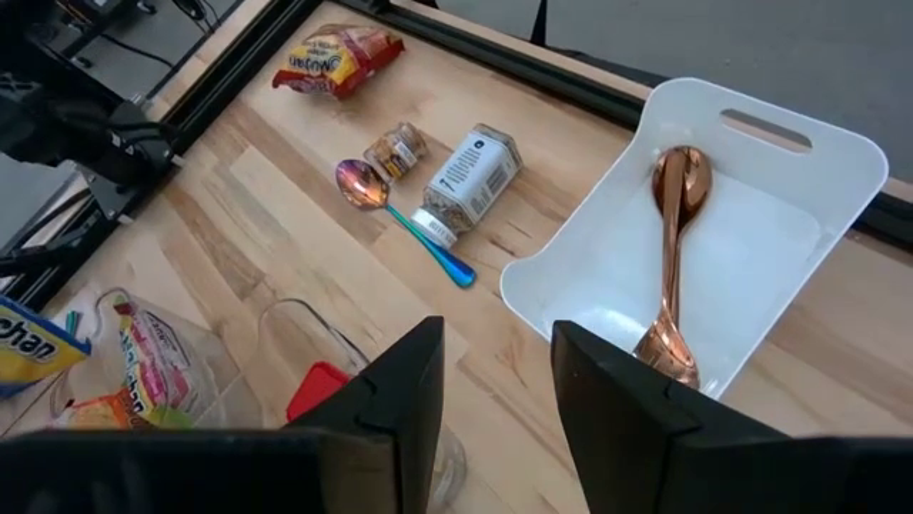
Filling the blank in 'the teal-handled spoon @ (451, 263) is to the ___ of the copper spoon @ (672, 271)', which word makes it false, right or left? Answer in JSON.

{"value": "right"}

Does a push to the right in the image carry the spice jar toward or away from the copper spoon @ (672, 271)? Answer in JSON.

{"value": "toward"}

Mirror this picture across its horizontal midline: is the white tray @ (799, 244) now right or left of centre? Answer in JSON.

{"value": "right"}

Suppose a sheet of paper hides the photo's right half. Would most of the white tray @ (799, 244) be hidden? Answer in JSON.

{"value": "yes"}

